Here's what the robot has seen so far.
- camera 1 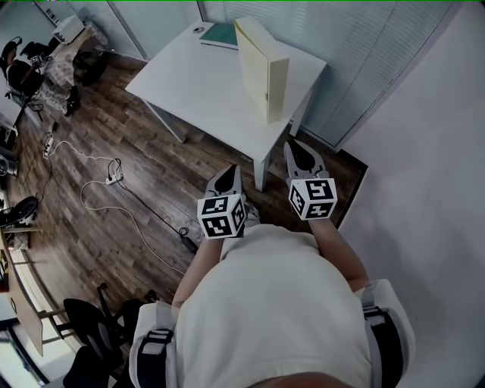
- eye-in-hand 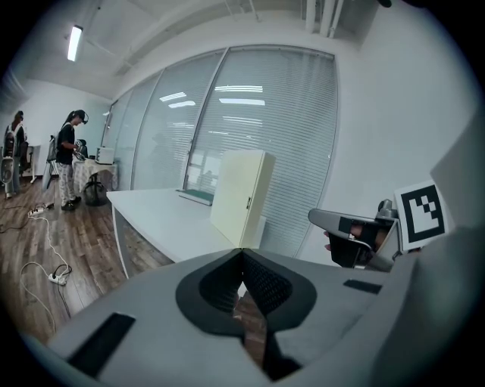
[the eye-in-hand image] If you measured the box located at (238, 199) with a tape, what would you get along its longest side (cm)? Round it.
30
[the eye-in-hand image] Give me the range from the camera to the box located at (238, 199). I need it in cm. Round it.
36
